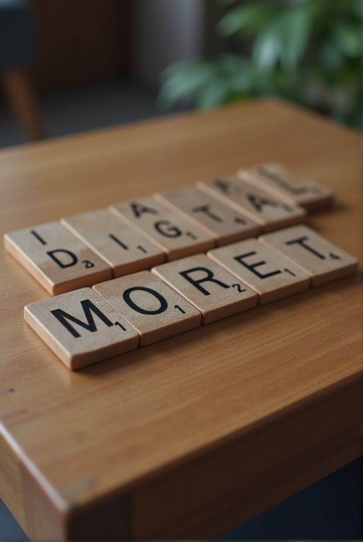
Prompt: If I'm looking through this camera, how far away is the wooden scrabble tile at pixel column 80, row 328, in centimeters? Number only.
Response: 17.4

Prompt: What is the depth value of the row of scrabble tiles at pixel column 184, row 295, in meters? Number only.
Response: 0.185

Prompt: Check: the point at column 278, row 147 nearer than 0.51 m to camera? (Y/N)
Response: Y

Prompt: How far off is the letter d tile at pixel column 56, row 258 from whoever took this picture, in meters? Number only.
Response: 0.195

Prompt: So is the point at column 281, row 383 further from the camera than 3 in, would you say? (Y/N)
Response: Y

